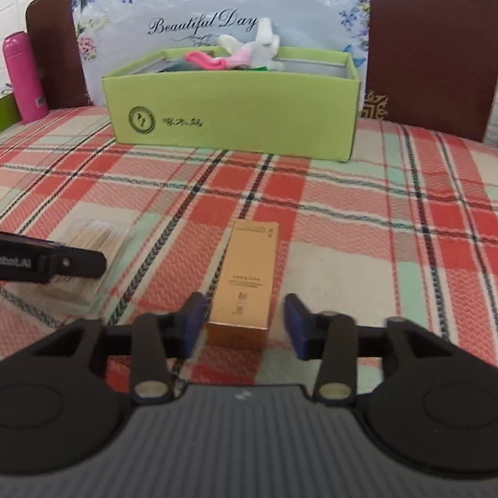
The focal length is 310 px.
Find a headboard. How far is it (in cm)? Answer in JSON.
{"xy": [435, 39], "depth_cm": 30.8}
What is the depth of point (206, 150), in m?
0.335
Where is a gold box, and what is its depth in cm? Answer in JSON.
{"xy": [248, 279], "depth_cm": 14.9}
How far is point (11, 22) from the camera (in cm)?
45.2
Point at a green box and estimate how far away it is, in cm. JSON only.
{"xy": [233, 119], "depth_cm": 30.4}
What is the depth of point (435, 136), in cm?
35.2
